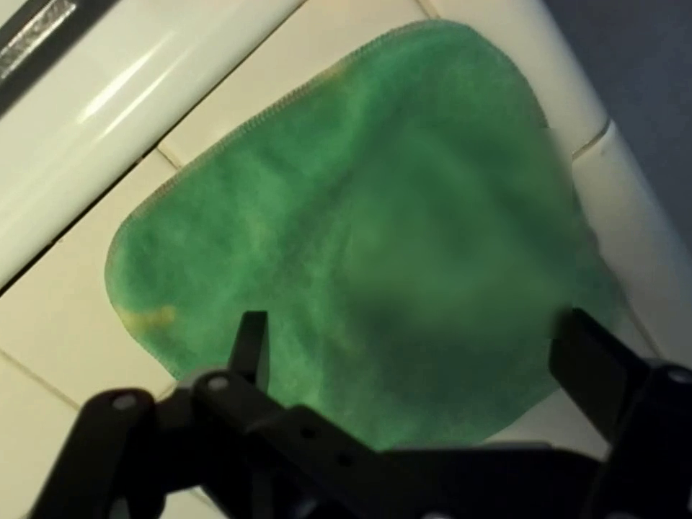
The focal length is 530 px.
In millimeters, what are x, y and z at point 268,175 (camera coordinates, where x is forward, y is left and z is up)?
(211, 31, 34)

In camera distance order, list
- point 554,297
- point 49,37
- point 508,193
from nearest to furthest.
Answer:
1. point 49,37
2. point 508,193
3. point 554,297

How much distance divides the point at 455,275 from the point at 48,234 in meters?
0.18

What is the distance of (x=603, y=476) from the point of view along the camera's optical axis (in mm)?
80

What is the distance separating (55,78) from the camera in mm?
196

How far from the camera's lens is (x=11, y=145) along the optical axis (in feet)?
0.66

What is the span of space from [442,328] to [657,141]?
128.9 cm

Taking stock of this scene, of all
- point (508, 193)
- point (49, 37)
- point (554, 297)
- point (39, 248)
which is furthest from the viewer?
point (554, 297)

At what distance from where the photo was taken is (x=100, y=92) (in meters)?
0.20

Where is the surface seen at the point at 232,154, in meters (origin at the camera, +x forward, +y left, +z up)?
(0.208, 0.045, 0.042)

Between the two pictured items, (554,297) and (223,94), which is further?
(554,297)

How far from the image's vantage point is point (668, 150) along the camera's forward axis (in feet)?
4.29

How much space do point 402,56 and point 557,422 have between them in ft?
0.71

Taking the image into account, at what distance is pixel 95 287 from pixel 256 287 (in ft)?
0.22

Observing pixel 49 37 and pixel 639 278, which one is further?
pixel 639 278

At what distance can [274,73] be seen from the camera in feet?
0.69

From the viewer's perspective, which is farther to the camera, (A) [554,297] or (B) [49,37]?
(A) [554,297]

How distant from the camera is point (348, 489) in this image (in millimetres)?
78

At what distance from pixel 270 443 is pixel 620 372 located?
0.09 metres

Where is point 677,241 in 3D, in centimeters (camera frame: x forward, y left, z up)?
(27.2, -16.3, 0.9)

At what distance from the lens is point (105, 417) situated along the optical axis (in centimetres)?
9.9

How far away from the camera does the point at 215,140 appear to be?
0.691 feet

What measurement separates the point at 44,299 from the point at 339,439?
18.0cm
